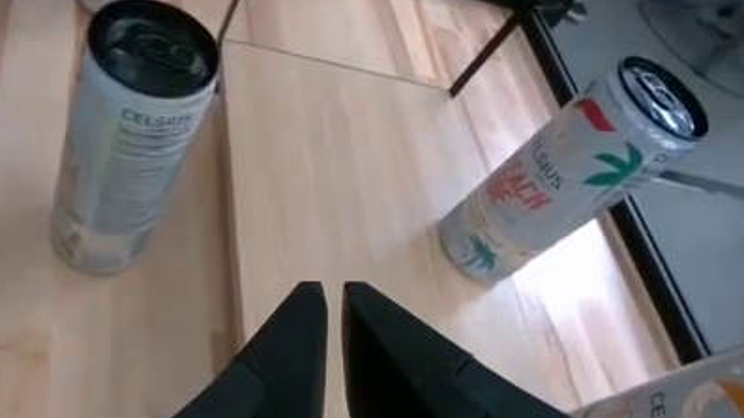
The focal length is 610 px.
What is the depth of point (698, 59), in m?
2.909
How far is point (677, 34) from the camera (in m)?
2.990
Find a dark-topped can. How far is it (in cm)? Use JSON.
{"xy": [630, 128], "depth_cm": 28.9}
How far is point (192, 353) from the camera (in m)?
0.345
